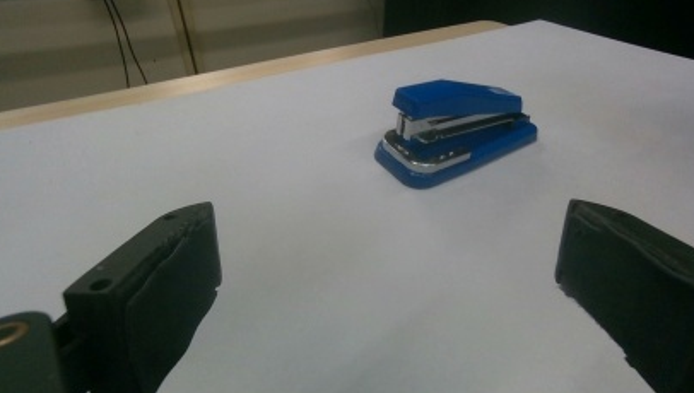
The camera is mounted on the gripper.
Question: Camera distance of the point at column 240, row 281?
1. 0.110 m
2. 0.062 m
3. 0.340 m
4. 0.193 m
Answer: 4

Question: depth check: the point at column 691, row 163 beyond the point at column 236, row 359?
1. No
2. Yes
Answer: 2

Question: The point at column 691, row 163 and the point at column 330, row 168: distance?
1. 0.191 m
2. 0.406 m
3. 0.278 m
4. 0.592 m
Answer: 3

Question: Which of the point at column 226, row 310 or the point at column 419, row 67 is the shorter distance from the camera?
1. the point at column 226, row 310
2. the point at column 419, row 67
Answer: 1

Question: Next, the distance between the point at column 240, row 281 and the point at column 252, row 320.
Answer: 0.025 m

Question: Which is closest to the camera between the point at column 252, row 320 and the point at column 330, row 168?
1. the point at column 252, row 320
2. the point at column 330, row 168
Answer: 1

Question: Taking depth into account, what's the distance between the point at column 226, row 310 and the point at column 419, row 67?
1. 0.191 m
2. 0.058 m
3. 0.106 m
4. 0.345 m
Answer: 4

